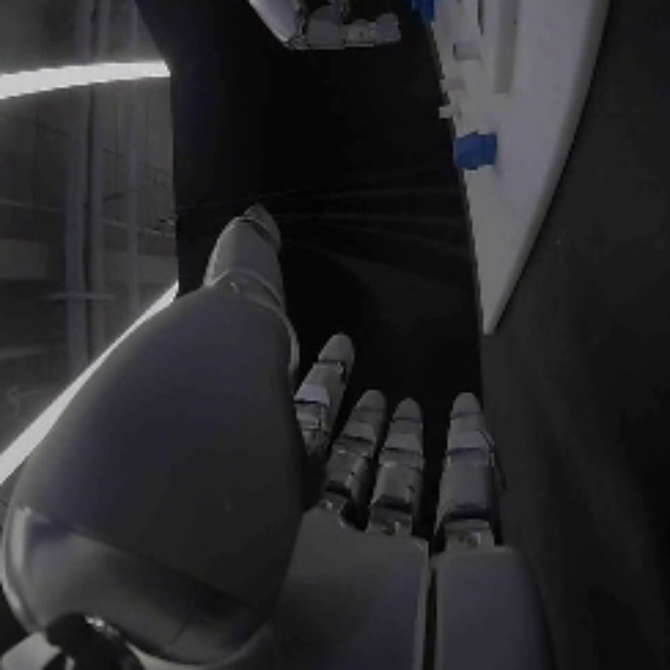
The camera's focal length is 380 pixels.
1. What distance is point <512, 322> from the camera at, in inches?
That's 9 inches.
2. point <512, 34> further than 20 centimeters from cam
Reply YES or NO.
NO.
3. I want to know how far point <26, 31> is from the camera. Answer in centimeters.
159 centimeters.
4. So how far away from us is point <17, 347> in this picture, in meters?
It's about 1.69 meters away.
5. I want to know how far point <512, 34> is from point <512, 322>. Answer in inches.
Roughly 5 inches in a straight line.
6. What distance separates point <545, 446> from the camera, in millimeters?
It's 166 millimeters away.
